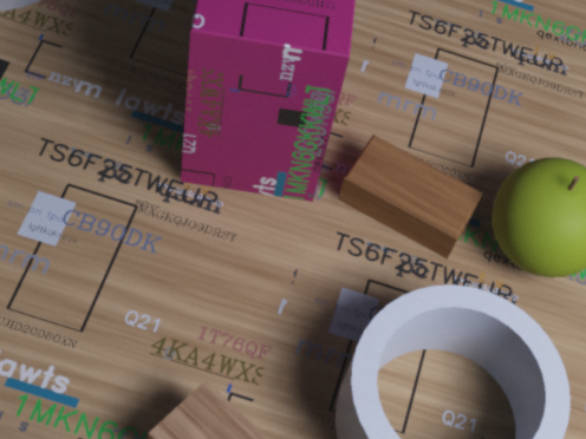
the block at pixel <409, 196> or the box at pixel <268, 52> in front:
the box
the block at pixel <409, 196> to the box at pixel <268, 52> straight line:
0.12 meters
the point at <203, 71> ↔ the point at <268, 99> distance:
0.03 meters
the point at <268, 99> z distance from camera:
0.53 meters
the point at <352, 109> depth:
0.64 meters
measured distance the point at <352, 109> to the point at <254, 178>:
0.08 meters
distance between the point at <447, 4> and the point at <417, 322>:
0.23 meters
